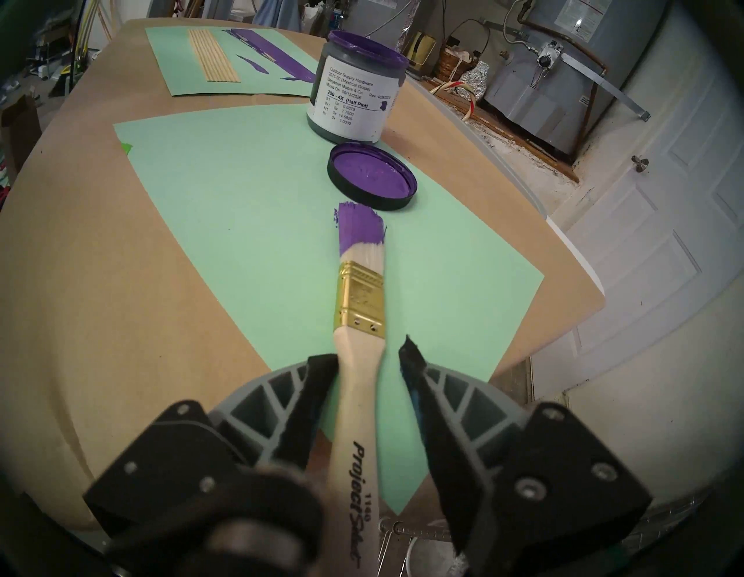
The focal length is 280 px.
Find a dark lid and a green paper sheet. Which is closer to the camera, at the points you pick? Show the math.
Dark lid: pixel (362, 171), depth ≈ 21.8 cm
Green paper sheet: pixel (249, 211), depth ≈ 15.8 cm
Depths: 15.8 < 21.8
Closer: green paper sheet
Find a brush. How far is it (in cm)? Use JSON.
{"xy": [352, 512], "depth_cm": 7.6}
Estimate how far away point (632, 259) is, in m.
0.901
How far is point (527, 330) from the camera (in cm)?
18.6
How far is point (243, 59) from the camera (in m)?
0.296
